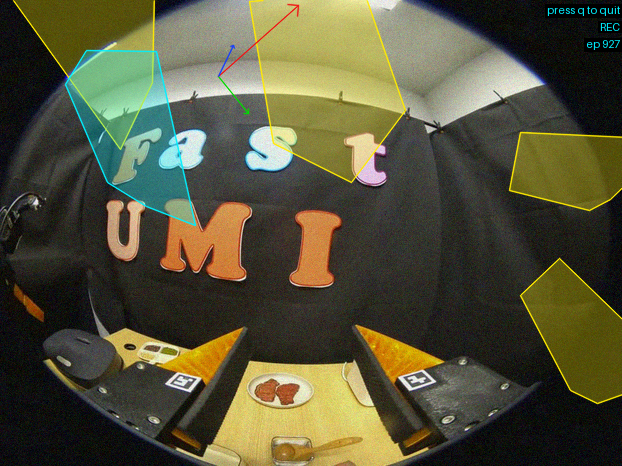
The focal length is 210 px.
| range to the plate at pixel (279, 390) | 0.45 m. |
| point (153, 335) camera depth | 0.62 m. |
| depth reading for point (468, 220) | 0.69 m. |
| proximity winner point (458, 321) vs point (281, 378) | Point (281, 378). |
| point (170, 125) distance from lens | 0.68 m. |
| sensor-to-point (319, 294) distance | 0.72 m. |
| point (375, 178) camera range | 0.79 m. |
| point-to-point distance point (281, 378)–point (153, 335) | 0.63 m. |
